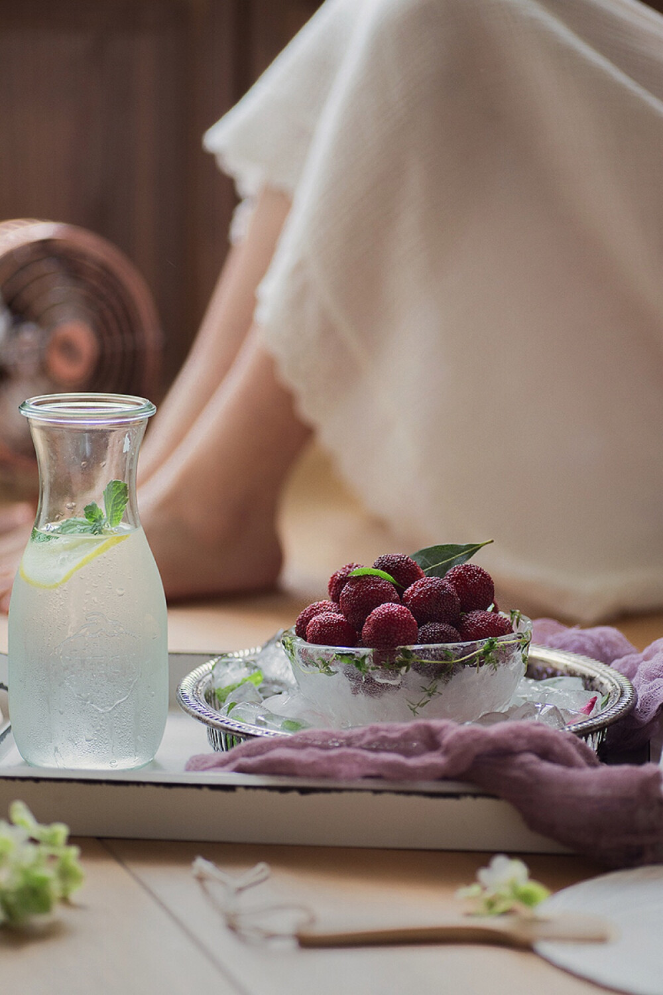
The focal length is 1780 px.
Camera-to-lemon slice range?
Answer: 86.3 cm
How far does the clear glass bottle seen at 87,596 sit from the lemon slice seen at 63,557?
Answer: 2.3 cm
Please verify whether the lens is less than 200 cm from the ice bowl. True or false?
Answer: True
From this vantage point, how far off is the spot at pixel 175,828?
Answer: 82.7 cm
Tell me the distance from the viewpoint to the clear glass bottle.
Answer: 85.9 cm
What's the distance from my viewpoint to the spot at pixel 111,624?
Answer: 86.0 cm
